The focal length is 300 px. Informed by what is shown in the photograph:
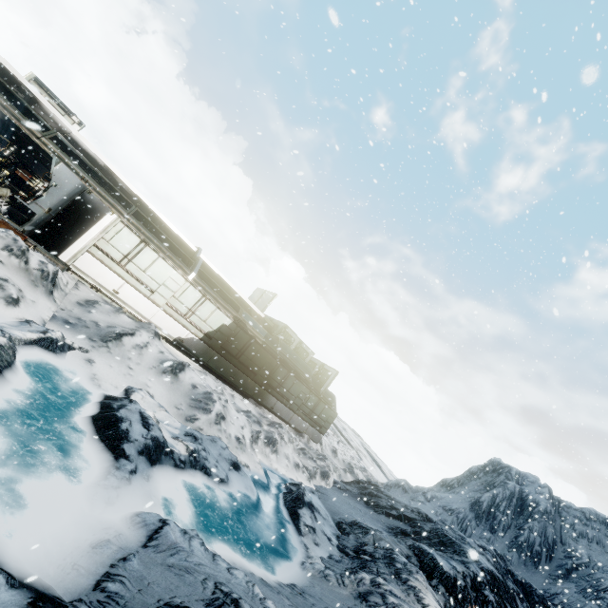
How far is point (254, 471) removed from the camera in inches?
405

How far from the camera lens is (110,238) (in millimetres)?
12414

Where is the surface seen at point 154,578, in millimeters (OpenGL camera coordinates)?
(-1705, -3124, -3465)

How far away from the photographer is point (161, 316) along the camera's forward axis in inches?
554

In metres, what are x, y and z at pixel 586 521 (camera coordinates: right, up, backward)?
(24.04, -18.47, -25.86)

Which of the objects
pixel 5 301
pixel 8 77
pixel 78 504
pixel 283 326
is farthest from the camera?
pixel 283 326

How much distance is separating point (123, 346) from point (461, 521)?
1196 inches

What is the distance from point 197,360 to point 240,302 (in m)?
4.75

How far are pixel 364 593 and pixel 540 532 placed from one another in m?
28.0

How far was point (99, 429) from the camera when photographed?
5.53 metres

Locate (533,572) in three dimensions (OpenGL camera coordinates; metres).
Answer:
(16.92, -19.79, -22.42)

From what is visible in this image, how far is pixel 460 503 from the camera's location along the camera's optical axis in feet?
92.1

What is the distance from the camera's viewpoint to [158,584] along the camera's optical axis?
3.38 meters

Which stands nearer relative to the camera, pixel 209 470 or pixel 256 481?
pixel 209 470

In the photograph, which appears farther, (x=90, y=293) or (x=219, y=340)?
(x=219, y=340)

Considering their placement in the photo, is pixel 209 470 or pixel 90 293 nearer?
pixel 209 470

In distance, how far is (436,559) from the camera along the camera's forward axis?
9992 millimetres

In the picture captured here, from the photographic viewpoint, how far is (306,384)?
20.2 m

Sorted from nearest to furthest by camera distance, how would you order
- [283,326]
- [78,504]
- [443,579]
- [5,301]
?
[78,504]
[5,301]
[443,579]
[283,326]

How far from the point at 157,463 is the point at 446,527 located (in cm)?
1790

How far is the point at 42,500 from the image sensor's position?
376 centimetres

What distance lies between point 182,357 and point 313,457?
9.44 m

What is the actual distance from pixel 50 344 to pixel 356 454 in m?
38.4
